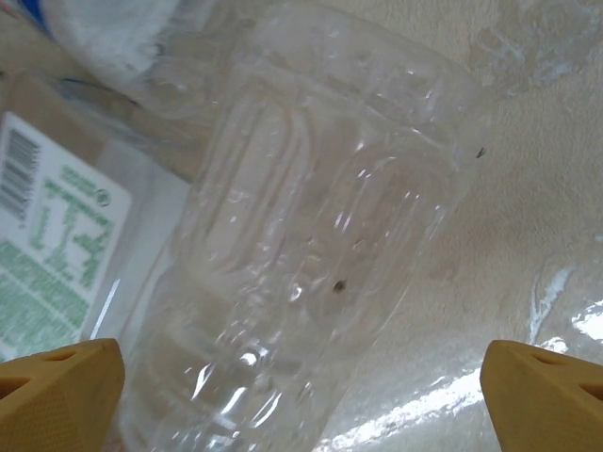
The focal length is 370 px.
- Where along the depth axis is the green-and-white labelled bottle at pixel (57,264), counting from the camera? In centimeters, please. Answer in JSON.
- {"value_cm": 11.8}
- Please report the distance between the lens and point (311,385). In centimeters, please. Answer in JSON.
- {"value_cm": 9.3}
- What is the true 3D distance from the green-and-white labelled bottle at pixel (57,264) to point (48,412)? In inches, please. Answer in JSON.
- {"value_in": 2.4}
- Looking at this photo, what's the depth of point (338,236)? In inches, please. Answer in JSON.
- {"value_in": 2.9}
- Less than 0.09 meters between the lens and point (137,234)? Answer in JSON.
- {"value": false}
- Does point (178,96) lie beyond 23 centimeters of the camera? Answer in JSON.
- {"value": false}
